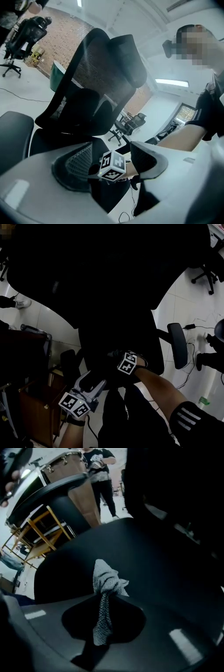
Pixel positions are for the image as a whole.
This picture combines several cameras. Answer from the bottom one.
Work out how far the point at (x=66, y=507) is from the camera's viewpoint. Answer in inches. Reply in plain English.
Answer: The point at (x=66, y=507) is at a depth of 6 inches.
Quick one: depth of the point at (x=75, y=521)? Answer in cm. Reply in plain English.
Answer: The range from the camera to the point at (x=75, y=521) is 18 centimeters.
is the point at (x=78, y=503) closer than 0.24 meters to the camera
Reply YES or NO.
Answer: NO
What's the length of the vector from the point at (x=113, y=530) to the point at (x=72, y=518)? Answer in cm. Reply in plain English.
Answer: The actual distance between the point at (x=113, y=530) and the point at (x=72, y=518) is close to 14 centimeters.
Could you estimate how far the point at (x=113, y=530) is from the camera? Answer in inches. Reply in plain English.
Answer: The point at (x=113, y=530) appears at a camera distance of 8 inches.
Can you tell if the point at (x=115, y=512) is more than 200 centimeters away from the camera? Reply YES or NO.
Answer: NO
